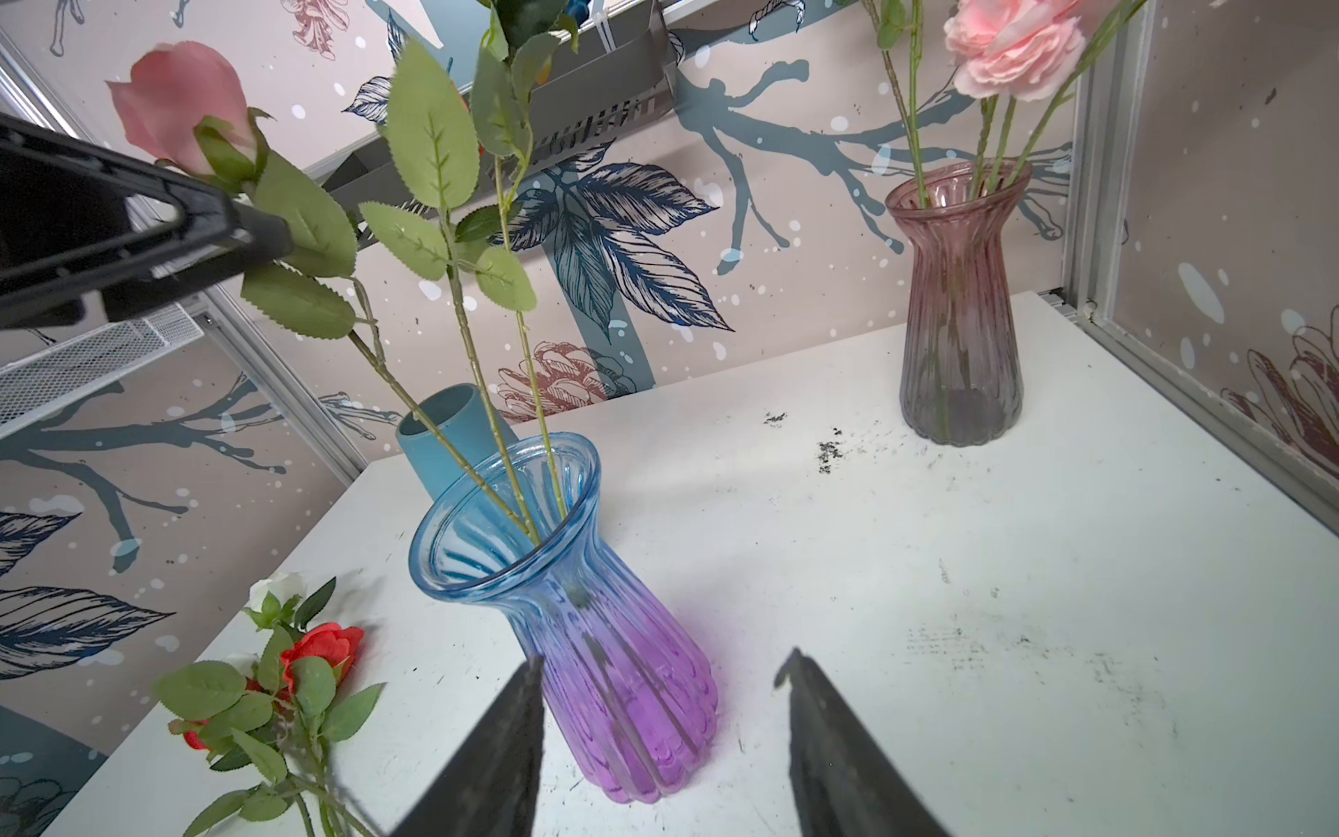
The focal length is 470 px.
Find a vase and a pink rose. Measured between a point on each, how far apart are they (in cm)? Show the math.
Vase: pixel (579, 616), depth ~ 23.7 cm
Pink rose: pixel (173, 102), depth ~ 22.5 cm
Difference across the image ~ 30.4 cm
Depth difference = 23.7 - 22.5 = 1.2 cm
Straight-line distance = sqrt(difference across the image**2 + depth difference**2) = sqrt(30.4**2 + 1.2**2) = 30.4 cm
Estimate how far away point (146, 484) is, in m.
0.657
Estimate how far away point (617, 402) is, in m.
0.743
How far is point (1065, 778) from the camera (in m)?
0.251
